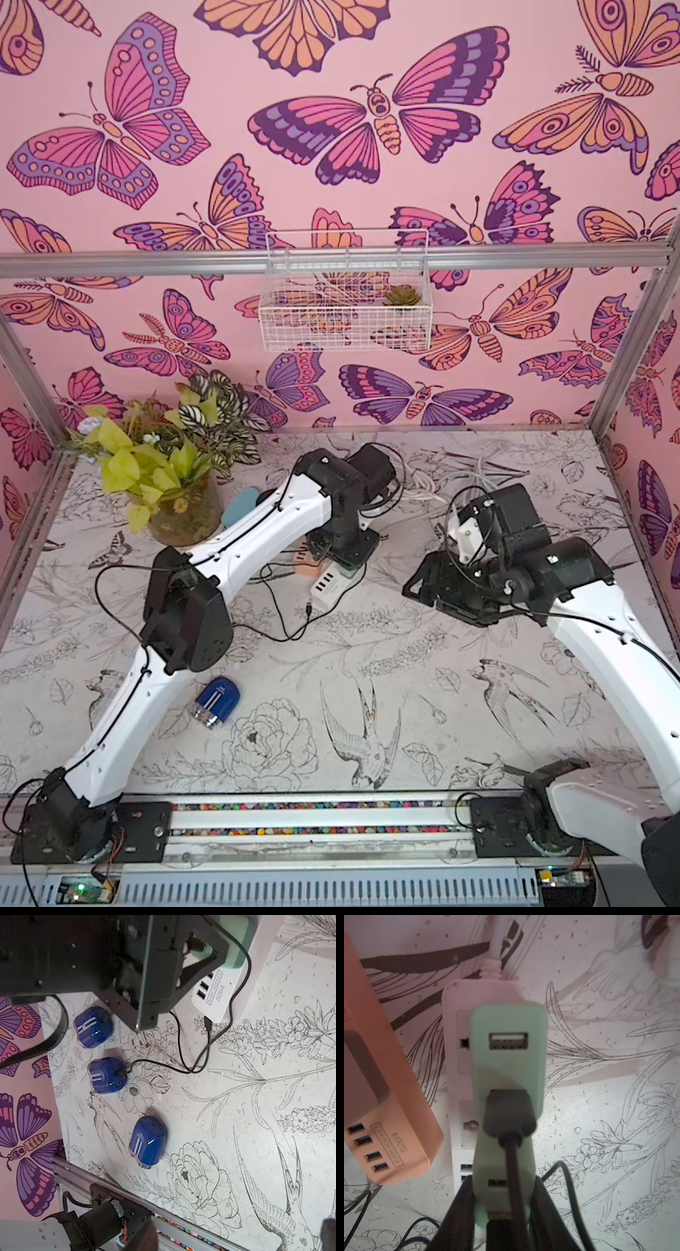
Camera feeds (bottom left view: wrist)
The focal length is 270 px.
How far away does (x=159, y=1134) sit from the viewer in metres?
0.419

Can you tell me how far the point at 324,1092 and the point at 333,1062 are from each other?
0.095ft

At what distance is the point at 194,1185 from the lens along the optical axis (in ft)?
1.330

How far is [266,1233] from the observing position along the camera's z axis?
31.7 cm

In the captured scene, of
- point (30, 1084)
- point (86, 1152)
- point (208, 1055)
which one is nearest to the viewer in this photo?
point (208, 1055)

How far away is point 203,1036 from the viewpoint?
1.114 ft

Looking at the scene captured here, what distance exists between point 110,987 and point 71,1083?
514mm

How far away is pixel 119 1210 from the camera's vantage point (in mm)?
560

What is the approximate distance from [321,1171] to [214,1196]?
168 mm

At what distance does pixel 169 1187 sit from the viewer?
17.77 inches

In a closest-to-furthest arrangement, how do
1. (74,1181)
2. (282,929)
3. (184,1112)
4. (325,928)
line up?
(325,928) < (282,929) < (184,1112) < (74,1181)

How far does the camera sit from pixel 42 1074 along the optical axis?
31.99 inches

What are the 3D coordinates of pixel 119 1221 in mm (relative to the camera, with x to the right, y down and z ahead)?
(-85, 245, 560)

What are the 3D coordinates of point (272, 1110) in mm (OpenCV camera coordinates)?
(113, 27, 279)

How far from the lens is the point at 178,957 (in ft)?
0.503

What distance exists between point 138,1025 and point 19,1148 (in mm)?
733

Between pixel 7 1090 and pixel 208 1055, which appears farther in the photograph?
pixel 7 1090

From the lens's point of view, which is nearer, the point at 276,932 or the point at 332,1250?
the point at 332,1250

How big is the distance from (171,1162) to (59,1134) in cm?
50.0

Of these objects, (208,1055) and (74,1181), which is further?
(74,1181)

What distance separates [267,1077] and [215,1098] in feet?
0.273

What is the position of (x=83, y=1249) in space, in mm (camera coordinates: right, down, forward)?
(-131, 257, 504)

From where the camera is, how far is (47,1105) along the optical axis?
822mm
